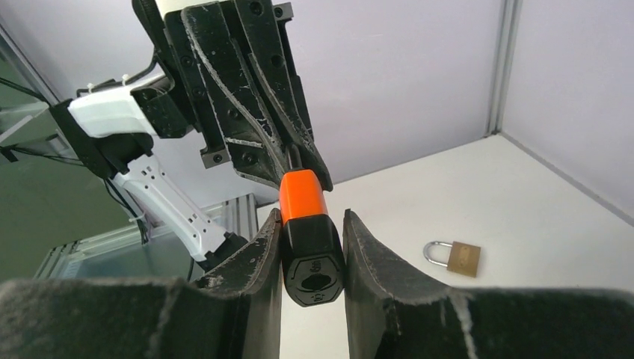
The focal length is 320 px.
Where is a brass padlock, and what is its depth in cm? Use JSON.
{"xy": [460, 265], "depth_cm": 58.9}
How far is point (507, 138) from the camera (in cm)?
87.5
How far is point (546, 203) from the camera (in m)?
0.675
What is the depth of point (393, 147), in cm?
92.2
